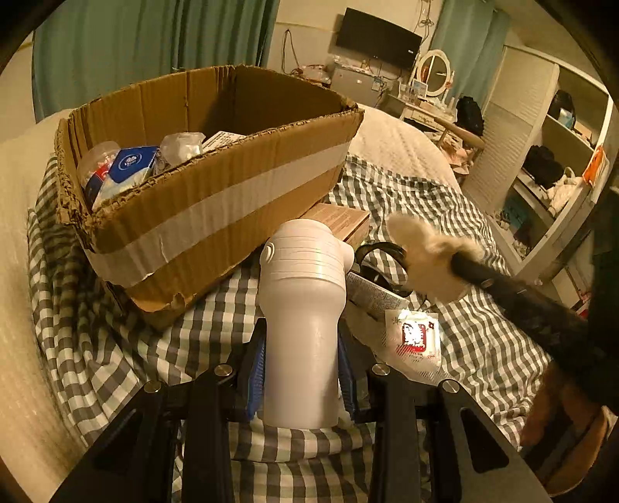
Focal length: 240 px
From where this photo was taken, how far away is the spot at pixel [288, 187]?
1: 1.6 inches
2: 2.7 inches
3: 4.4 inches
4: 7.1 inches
4: 7.1 inches
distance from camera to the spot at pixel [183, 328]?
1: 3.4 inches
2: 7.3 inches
2: 7.3 inches
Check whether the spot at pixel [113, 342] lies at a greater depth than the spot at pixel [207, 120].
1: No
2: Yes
1: No
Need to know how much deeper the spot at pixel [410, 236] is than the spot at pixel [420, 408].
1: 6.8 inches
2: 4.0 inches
2: 4.0 inches
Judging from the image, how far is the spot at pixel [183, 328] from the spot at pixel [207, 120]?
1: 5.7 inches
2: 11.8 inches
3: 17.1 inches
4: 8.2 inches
2: 11.8 inches
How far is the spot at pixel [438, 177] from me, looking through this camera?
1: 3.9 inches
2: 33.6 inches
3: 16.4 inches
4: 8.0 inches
3: 16.4 inches
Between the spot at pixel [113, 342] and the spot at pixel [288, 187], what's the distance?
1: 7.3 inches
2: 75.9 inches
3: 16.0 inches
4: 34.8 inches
1: 7.3 inches
